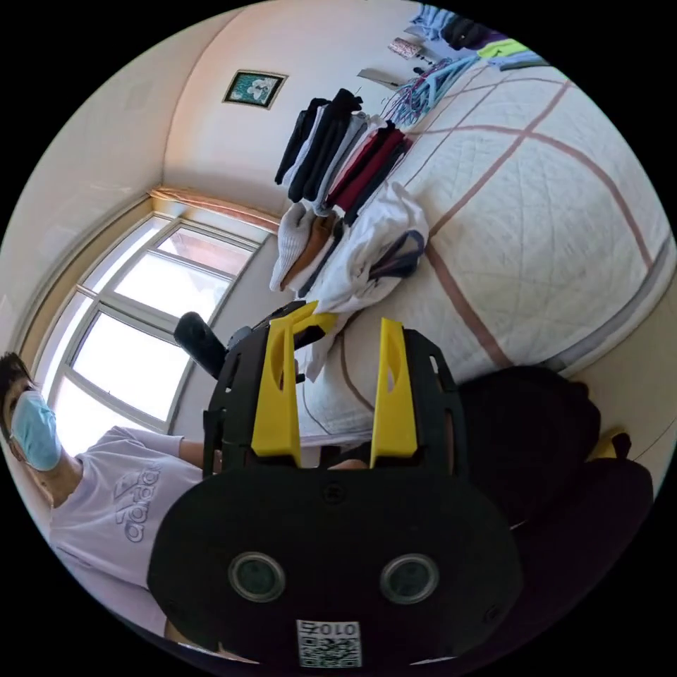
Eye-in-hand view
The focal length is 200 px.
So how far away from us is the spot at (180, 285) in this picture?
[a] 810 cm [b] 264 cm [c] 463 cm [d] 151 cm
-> d
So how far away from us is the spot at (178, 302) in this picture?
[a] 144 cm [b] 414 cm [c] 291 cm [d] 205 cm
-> a
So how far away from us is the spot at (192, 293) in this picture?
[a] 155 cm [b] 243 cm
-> a
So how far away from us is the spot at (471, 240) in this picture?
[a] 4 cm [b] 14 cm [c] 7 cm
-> b
